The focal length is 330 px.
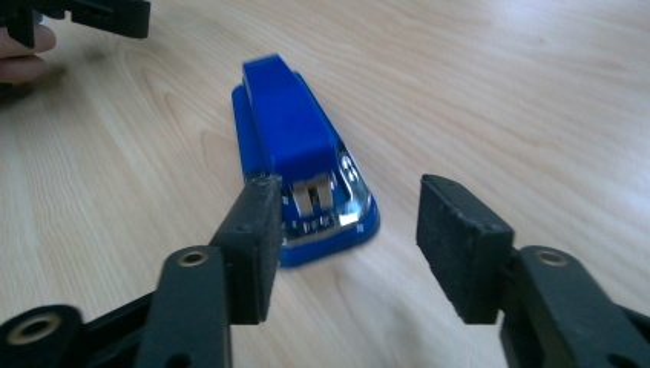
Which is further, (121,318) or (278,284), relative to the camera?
(278,284)

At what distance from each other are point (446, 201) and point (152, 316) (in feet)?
0.22

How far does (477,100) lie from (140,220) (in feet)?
0.68

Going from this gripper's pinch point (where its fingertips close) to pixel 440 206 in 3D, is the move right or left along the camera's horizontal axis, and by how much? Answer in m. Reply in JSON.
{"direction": "right", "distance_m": 0.021}

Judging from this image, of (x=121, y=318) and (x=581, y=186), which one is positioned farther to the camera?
(x=581, y=186)

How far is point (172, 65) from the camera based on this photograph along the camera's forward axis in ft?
0.88

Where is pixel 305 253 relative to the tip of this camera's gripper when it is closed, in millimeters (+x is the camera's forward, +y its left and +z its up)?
(33, 17, -24)

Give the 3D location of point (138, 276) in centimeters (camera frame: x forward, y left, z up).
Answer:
(15.5, 8.7, -4.4)

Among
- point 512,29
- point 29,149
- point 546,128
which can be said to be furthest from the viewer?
point 512,29

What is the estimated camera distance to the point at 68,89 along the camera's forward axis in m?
0.26

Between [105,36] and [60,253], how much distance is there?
0.24m

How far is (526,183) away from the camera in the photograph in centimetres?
16.5

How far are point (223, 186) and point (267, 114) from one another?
0.211 ft

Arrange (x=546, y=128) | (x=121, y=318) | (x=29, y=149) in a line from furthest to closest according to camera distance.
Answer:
1. (x=29, y=149)
2. (x=546, y=128)
3. (x=121, y=318)

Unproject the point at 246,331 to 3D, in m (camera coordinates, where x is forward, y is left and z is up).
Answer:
(0.136, 0.032, -0.061)

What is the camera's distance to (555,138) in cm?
18.0

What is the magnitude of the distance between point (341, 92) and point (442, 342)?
15.9 cm

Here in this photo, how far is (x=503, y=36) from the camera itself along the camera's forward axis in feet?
0.80

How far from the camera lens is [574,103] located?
0.20 meters

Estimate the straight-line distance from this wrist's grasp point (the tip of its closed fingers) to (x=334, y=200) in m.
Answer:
0.04

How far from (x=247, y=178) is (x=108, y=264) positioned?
0.08m

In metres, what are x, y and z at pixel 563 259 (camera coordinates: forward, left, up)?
(0.066, -0.048, -0.015)

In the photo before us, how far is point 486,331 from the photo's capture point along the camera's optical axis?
0.13 meters

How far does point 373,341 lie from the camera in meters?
0.13

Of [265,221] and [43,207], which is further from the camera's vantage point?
[43,207]

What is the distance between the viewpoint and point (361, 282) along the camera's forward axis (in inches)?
5.62

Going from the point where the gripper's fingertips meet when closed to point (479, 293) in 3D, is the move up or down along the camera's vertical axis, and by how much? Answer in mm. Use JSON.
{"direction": "down", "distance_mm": 18}
